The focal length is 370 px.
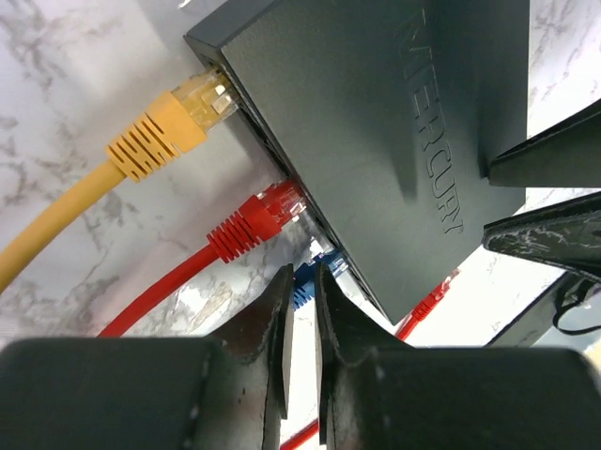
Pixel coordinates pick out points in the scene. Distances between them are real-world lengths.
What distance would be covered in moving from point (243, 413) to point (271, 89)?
0.069 metres

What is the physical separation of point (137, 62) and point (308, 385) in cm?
19.9

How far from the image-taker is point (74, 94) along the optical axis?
0.089 metres

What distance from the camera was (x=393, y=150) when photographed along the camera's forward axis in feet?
0.403

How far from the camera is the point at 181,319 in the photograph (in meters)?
0.144

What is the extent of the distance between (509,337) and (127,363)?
1.550ft

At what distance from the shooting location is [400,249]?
15.6 cm

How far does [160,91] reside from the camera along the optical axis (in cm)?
9.9

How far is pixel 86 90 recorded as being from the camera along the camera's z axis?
90mm

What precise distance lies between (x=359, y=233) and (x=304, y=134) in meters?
0.049

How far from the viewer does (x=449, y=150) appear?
0.458ft

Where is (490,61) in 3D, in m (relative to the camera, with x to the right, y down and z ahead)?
(0.064, -0.058, 0.127)

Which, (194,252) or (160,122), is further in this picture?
(194,252)

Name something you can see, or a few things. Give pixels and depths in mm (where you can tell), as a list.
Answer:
- white marble table (56, 122): 90 mm
- loose red connector (430, 302)

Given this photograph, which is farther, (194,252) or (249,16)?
(194,252)

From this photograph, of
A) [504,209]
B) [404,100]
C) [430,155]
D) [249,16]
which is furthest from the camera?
[504,209]

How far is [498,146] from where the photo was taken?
0.515 feet

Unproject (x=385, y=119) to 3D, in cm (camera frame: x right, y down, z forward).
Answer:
(2.5, -3.3, 11.3)
